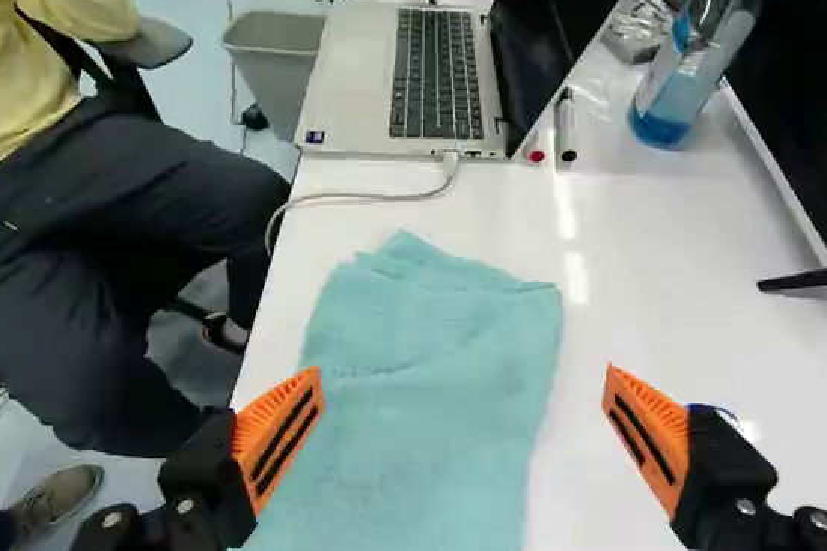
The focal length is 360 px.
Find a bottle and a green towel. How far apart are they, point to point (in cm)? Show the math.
Bottle: at (684, 85), depth ≈ 36.9 cm
Green towel: at (415, 417), depth ≈ 22.9 cm
Offset across the image ≈ 39.5 cm
Depth offset = 36.9 - 22.9 = 14.0 cm
Straight-line distance = sqrt(offset across the image^2 + depth offset^2) = sqrt(39.5^2 + 14.0^2) = 41.9 cm
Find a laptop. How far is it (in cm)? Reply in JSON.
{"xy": [436, 79], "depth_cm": 43.7}
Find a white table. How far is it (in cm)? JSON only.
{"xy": [716, 267], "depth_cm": 34.5}
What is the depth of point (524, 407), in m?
0.242
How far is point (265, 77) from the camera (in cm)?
123.4
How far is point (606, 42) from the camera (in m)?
0.518
